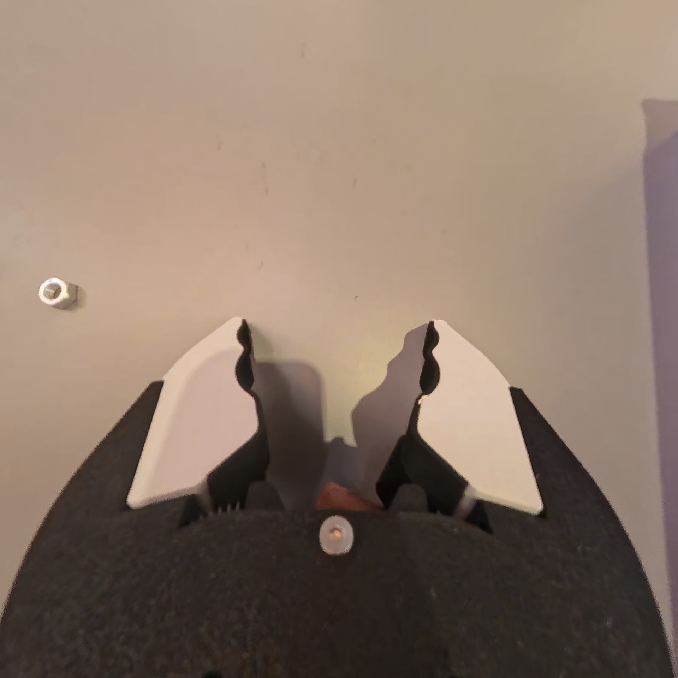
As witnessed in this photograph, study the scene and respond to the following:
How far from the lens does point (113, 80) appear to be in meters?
0.166

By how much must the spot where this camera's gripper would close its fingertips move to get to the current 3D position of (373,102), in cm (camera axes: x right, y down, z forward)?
(2.0, -12.8, 2.2)

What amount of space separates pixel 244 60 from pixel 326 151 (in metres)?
0.078

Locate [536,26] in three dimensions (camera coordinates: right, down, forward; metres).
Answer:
(0.121, -0.192, 0.175)

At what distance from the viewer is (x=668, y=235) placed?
0.152 m

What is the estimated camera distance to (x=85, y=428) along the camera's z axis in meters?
0.134

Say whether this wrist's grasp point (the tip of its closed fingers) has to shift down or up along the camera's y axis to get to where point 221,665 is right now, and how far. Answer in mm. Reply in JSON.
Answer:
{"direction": "down", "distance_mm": 51}

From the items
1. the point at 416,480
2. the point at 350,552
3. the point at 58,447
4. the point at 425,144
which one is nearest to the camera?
the point at 350,552

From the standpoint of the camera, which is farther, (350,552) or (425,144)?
(425,144)

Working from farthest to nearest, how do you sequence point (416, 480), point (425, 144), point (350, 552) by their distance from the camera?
point (425, 144), point (416, 480), point (350, 552)

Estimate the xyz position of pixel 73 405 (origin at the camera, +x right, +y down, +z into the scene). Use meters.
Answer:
(-0.127, 0.032, 0.136)

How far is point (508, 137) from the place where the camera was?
0.162m

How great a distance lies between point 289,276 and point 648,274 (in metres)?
0.188

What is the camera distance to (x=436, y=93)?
0.167 metres

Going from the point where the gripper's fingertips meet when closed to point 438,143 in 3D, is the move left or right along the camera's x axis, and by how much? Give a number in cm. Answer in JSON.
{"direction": "right", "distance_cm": 5.7}

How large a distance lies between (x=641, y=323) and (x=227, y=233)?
219 mm

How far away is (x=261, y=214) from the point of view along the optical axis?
6.06 inches

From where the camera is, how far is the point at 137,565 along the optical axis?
0.045 metres

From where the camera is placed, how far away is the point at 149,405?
78mm

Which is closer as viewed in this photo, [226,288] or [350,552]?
[350,552]

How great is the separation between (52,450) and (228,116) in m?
0.195

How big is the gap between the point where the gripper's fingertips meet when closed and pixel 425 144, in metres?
0.113

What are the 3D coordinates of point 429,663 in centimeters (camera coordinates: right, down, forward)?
(1.2, 4.2, 3.7)

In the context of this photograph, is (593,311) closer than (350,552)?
No

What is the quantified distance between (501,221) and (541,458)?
0.133 m

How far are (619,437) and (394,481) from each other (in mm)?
110

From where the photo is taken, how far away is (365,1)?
177mm
